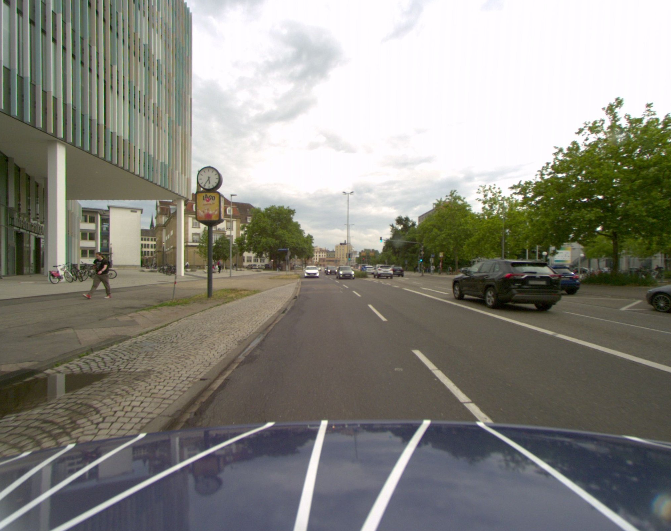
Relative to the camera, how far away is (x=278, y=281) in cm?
2767

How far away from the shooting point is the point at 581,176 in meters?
20.6

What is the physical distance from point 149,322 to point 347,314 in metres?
5.91

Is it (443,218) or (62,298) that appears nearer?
(62,298)

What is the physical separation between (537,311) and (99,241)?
68368mm

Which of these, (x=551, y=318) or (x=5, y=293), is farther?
(x=5, y=293)

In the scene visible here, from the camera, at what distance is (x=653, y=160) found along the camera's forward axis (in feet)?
72.6

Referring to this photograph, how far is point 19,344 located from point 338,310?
8197 mm

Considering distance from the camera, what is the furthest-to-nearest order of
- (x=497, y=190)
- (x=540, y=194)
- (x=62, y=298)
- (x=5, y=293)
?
(x=497, y=190), (x=540, y=194), (x=5, y=293), (x=62, y=298)

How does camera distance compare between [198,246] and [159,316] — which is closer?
[159,316]

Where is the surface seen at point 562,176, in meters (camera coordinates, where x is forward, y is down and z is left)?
(23.39, -6.61, -16.92)

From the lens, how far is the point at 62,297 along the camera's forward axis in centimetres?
1157

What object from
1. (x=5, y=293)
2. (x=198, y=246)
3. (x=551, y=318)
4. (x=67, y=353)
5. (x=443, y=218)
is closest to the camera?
(x=67, y=353)

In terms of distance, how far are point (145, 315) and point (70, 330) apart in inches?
83.4

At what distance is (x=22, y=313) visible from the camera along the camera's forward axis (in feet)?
26.9

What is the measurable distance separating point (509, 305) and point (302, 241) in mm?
65704

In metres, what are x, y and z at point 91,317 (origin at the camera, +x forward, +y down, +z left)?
(8.13, 1.45, 6.78)

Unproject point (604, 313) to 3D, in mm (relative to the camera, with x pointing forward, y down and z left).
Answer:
(12141, 1859, -10425)

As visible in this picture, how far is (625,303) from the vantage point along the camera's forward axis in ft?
48.0

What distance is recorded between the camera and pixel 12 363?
4.57 metres

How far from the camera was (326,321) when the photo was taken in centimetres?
871

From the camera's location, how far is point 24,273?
21.9 m

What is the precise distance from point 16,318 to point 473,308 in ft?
46.6
